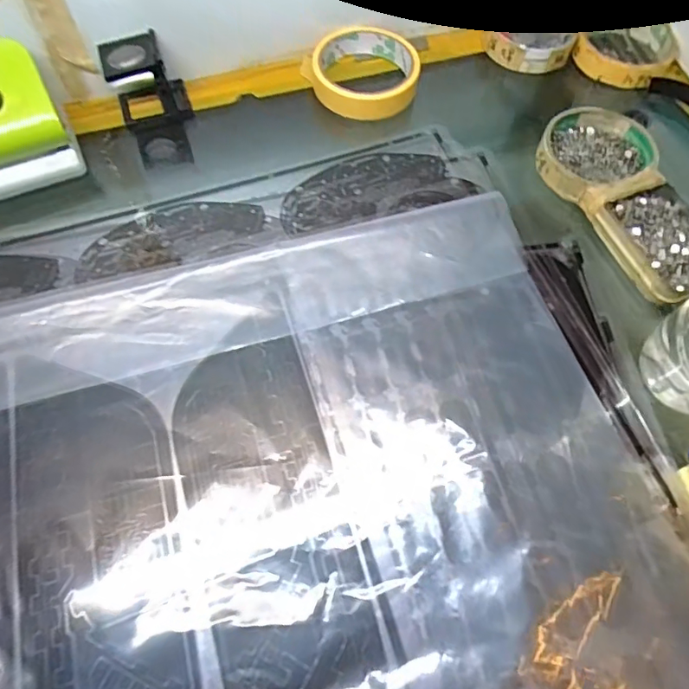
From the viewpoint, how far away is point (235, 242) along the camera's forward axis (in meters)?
0.362

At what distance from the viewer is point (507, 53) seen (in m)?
0.451

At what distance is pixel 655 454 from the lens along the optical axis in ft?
0.984

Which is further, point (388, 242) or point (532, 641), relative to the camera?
point (388, 242)

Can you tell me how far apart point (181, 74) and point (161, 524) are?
0.358 m

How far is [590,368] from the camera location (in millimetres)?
323

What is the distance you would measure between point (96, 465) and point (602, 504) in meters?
0.282

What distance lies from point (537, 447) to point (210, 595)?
19.5 centimetres

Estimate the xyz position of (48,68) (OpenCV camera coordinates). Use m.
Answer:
(-0.222, -0.207, 0.384)

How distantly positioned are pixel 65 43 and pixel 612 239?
1.397 ft

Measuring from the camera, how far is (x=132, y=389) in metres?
0.308

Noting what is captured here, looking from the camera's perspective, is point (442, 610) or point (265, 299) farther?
point (265, 299)

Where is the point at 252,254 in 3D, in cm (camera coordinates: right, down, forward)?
(-6.4, -6.2, 35.4)

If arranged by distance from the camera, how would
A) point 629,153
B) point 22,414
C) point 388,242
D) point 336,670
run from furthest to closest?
point 629,153 > point 388,242 > point 22,414 > point 336,670

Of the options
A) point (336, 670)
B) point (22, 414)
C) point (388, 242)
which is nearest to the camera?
point (336, 670)

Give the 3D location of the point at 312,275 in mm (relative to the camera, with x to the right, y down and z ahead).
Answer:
(-22, -46, 345)

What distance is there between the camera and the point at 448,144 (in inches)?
16.21

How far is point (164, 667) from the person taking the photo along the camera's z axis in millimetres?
246

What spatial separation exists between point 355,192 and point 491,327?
14.7 cm

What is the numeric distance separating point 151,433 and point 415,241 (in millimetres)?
211

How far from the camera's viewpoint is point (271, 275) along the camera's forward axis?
345 millimetres

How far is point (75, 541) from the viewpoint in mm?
270

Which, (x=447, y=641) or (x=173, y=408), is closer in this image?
(x=447, y=641)
